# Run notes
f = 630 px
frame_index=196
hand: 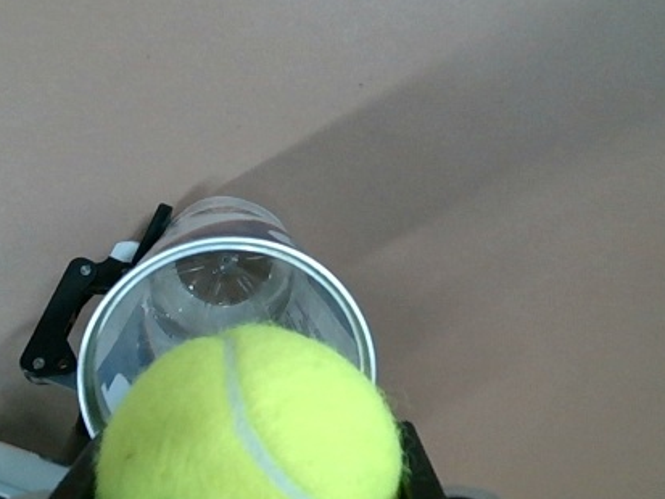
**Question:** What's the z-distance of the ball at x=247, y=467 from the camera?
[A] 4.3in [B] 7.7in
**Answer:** [A] 4.3in

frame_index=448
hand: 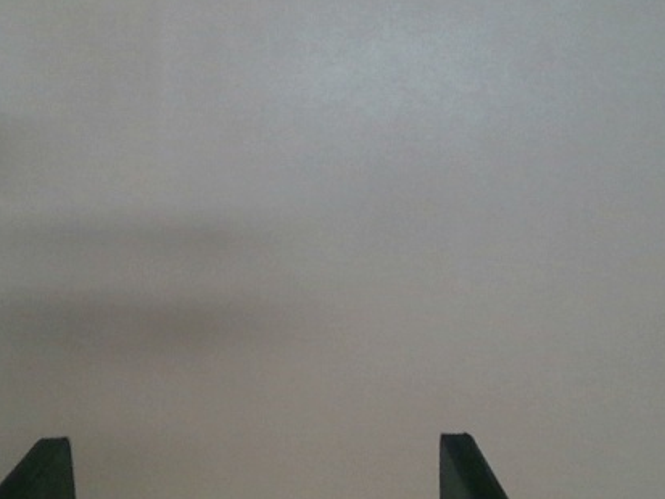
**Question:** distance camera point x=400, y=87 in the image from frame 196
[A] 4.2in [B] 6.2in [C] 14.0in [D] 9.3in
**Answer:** [C] 14.0in

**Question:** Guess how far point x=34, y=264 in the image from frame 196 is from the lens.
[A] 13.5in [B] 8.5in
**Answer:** [A] 13.5in

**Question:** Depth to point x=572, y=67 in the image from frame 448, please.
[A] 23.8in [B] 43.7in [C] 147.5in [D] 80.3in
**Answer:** [A] 23.8in

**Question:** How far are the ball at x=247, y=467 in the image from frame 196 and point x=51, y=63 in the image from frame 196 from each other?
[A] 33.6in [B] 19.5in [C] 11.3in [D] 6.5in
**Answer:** [C] 11.3in

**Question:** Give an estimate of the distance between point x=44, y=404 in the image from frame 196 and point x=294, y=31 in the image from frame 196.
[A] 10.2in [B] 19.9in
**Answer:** [A] 10.2in

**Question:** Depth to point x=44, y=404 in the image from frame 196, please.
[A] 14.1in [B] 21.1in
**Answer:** [A] 14.1in

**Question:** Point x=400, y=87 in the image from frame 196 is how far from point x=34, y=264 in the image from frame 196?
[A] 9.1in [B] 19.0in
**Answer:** [A] 9.1in

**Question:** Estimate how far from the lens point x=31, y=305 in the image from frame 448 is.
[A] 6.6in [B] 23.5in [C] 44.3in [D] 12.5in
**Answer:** [B] 23.5in

